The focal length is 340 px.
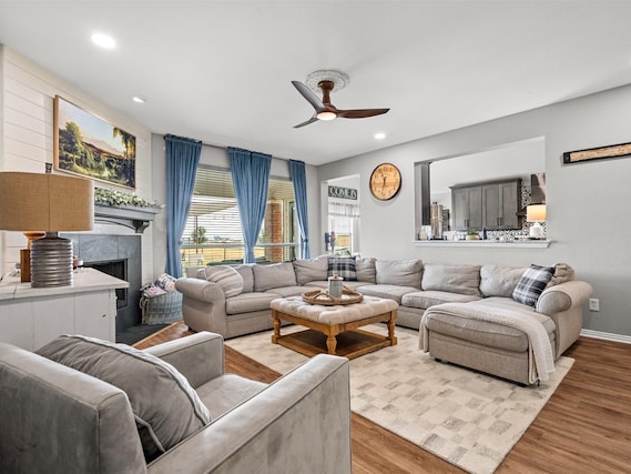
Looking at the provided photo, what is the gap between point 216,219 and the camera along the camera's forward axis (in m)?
5.60

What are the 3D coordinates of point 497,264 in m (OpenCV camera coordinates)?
(2.34, 0.36, 4.29)

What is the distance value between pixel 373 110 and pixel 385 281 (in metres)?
2.57

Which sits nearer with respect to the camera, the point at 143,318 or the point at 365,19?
the point at 365,19

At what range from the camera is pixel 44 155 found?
3.16m

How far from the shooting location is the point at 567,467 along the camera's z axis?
159 cm

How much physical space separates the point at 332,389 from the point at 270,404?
11.7 inches

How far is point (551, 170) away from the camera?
3865 millimetres

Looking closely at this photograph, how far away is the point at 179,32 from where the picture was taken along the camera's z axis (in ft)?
8.13

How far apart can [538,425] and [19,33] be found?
4.40m

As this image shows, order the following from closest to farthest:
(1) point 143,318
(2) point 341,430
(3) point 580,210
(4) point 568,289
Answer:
1. (2) point 341,430
2. (4) point 568,289
3. (3) point 580,210
4. (1) point 143,318

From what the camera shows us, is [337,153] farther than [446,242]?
Yes

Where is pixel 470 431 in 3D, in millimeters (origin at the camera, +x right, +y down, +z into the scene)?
(881, 1100, 1895)

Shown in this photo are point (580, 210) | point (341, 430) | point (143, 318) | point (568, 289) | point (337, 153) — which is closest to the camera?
point (341, 430)

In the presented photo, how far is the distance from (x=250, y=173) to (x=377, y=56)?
136 inches

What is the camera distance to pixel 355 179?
27.8 feet

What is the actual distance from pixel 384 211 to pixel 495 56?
123 inches

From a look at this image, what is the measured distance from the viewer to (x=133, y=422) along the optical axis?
0.65 meters

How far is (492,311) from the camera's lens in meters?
2.63

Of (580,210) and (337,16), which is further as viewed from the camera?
(580,210)

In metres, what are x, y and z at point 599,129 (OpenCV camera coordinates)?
(3.02, -1.14, 3.52)

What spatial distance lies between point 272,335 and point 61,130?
2949mm

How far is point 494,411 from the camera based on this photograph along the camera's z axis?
2102 millimetres
